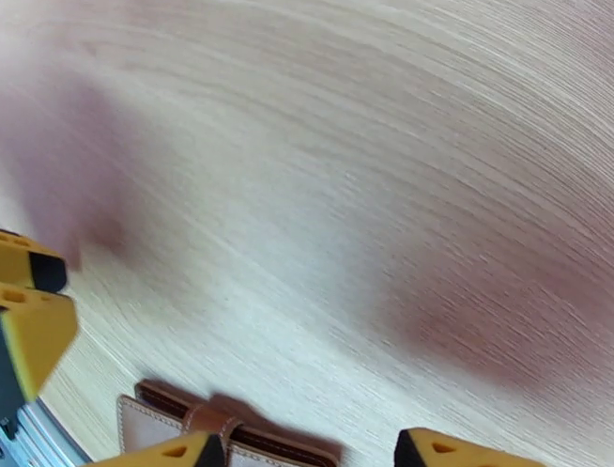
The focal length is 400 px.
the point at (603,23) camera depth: 8.8 cm
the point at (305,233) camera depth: 13.4 cm
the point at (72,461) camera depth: 21.6 cm
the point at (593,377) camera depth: 9.9 cm
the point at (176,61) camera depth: 14.9 cm
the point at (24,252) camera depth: 15.3 cm
